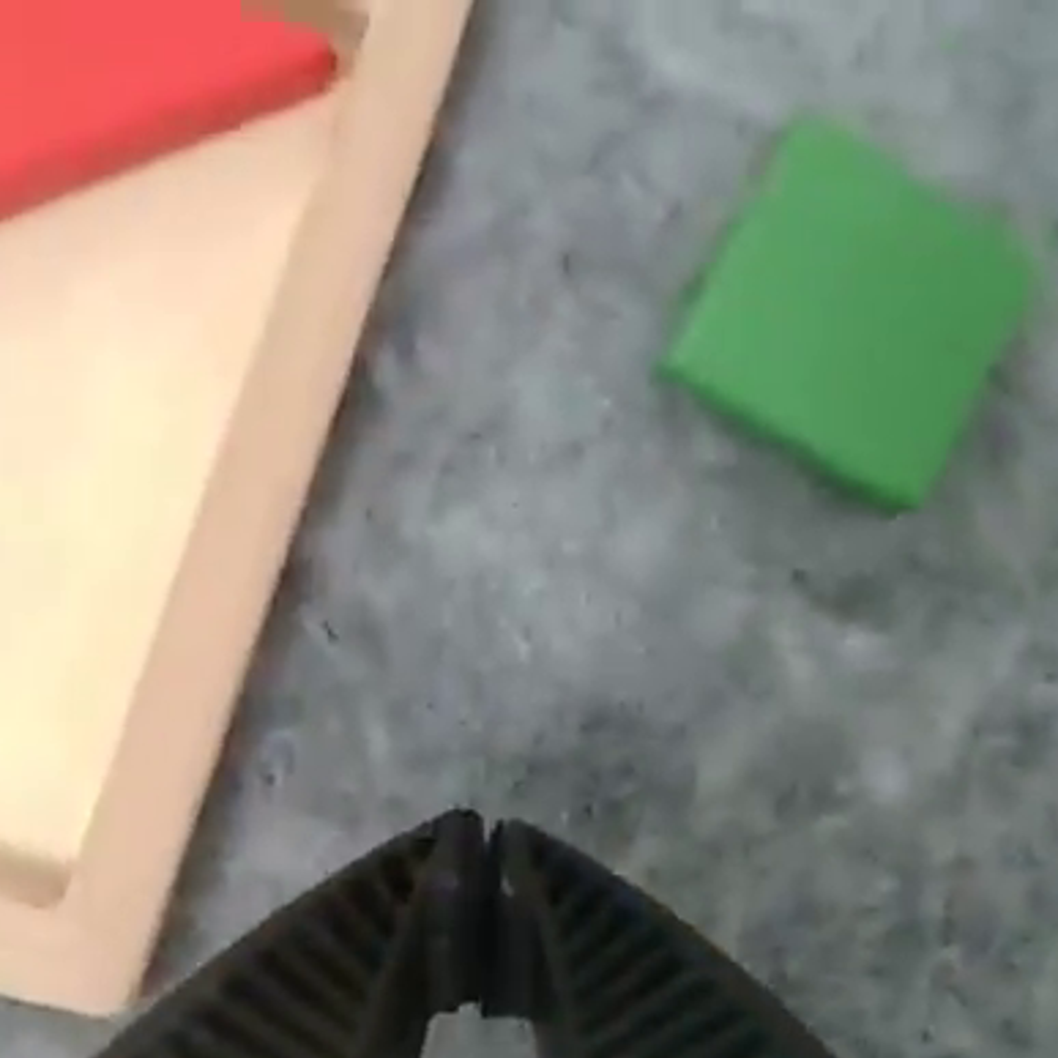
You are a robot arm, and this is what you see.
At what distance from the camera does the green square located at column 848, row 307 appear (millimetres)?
148 mm.
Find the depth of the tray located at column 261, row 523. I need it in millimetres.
137 mm.
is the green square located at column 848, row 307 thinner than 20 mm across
No.
